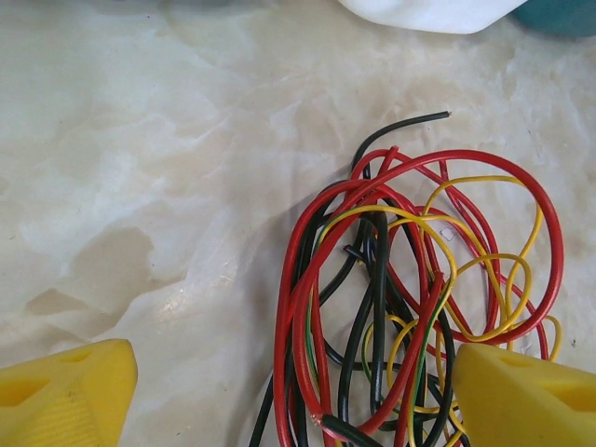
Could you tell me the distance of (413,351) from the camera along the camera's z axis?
0.127 m

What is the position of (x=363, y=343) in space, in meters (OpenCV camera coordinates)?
(0.029, 0.048, 0.149)

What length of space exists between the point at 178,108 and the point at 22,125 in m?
0.051

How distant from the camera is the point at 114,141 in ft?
0.418

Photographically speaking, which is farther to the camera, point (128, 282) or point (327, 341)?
point (327, 341)

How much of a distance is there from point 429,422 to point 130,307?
12.9 cm

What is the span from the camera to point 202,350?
0.125m

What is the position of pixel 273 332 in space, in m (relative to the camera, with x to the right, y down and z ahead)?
(-0.007, 0.040, 0.137)

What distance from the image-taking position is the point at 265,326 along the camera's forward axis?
13.6 cm

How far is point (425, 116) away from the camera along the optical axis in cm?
19.9

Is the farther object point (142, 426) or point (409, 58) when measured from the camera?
point (409, 58)

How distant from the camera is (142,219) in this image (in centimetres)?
12.6

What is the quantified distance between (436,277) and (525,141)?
15.8 centimetres

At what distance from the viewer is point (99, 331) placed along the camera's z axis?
0.370 ft

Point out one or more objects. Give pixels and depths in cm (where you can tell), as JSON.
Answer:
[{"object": "cables", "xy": [396, 280]}, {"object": "table", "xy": [141, 140], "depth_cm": 13.2}]

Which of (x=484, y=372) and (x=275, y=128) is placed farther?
(x=275, y=128)

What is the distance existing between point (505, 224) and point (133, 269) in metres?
0.200

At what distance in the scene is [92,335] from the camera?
112 mm
